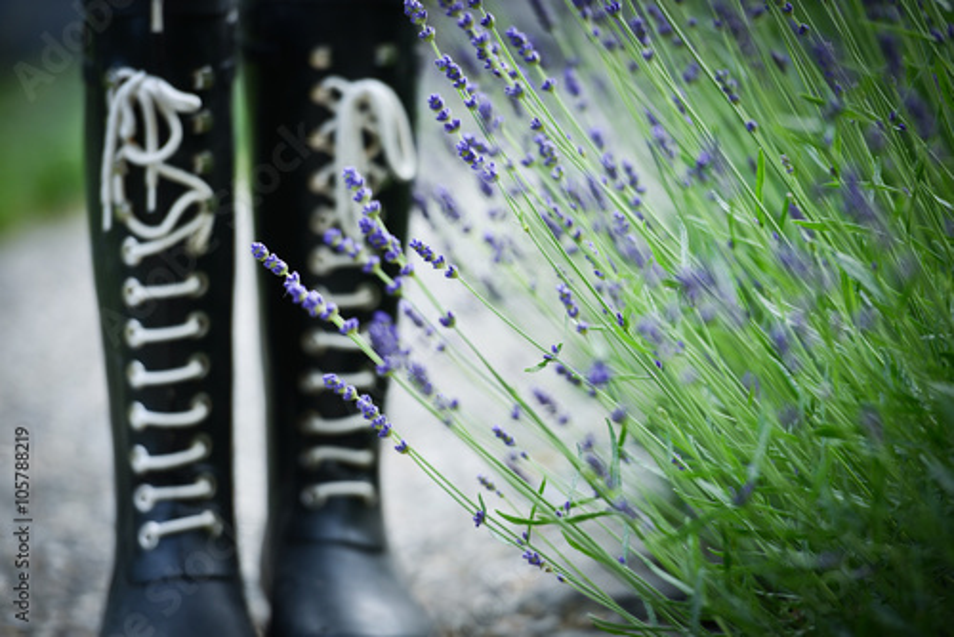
Question: What is the depth value of the laced shoelace at (134, 290)?
1) 1538 mm
2) 893 mm
Answer: 2)

Question: How big is the laced shoelace at (134, 290) along its longest side?
1) 280 mm
2) 1952 mm
3) 535 mm
4) 1022 mm
Answer: 1)

